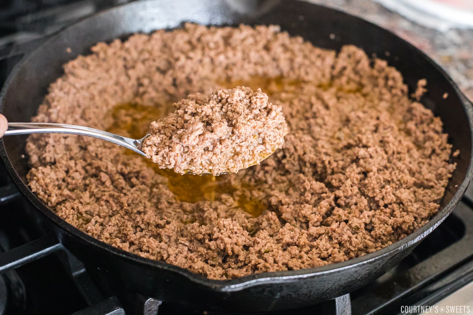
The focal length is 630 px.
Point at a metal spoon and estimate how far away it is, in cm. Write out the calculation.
Location: (84, 132)
Edges: (10, 122), (267, 156)
Size in pixels = √((267 − 10)² + (156 − 122)²) = 259 px
Physical size ≈ 14.3 cm
Depth = focal length × physical size ÷ size in pixels = 630 × 14.3 ÷ 259 = 34.8 cm
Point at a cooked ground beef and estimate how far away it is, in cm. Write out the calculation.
Location: (258, 208)
Edges: (30, 142), (453, 165)
Size in pixels = √((453 − 30)² + (165 − 142)²) = 424 px
Physical size ≈ 26.9 cm
Depth = focal length × physical size ÷ size in pixels = 630 × 26.9 ÷ 424 = 40.0 cm
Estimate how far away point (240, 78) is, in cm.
47.0
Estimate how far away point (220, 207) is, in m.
0.377
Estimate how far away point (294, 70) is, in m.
0.478
